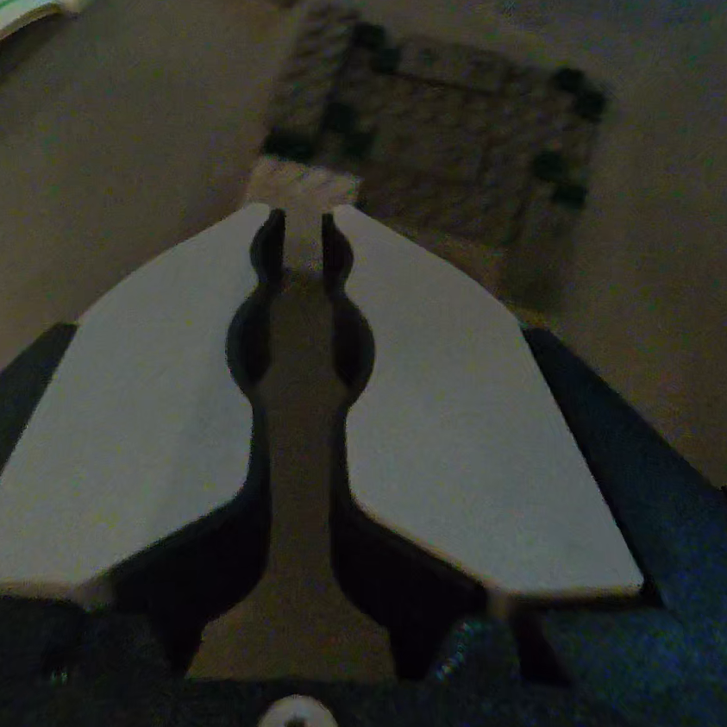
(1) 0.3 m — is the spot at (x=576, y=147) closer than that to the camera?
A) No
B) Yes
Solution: B)
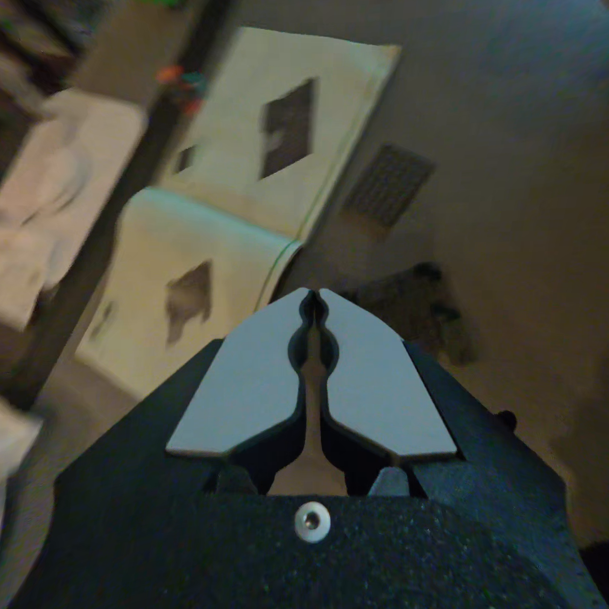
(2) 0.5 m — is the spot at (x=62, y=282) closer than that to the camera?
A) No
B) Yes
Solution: B)
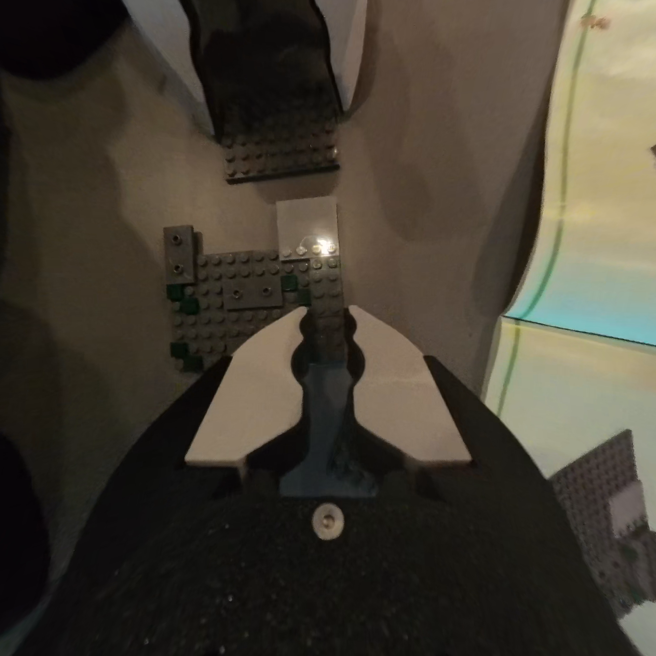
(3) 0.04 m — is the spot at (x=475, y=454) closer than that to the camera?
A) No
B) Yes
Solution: A)
